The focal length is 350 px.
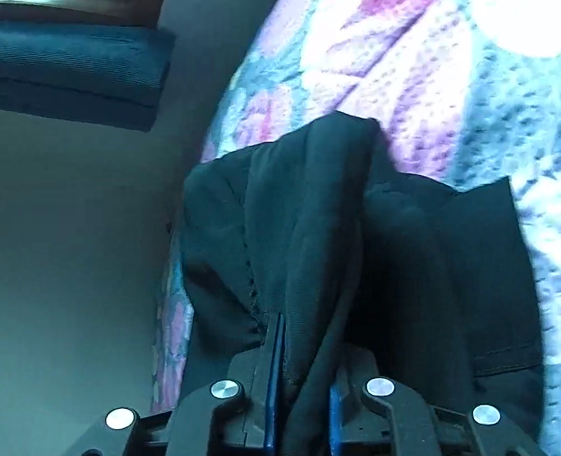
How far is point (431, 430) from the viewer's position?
60 millimetres

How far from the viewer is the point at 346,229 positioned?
0.12m

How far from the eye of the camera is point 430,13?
16.4cm

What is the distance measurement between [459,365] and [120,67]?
81.8cm

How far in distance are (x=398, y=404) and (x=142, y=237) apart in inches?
57.83

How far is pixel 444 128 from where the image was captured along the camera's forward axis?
0.513ft

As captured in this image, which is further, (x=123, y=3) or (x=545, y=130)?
(x=123, y=3)

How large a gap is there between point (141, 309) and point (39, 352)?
489mm

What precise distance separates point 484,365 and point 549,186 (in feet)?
0.24

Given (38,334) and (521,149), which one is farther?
(38,334)

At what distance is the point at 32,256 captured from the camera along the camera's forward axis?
1156mm

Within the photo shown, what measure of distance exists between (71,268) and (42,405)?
580 millimetres

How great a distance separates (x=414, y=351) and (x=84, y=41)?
0.86m

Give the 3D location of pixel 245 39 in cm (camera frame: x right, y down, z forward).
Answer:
(-9.9, -49.6, 81.3)

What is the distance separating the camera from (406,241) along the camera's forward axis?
0.419 ft

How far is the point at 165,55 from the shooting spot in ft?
2.34

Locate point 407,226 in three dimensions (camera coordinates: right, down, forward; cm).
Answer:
(5.0, -0.1, 13.1)

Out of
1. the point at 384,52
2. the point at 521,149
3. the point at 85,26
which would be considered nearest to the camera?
the point at 521,149

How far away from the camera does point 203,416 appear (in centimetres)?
6.9

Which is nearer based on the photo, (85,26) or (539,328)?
(539,328)

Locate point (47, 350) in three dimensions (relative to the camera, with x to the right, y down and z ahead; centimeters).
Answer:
(-92.8, 46.9, 107.1)

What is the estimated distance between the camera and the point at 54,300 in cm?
115.1

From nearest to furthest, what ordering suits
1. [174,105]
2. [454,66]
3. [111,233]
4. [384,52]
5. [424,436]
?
[424,436] → [454,66] → [384,52] → [174,105] → [111,233]
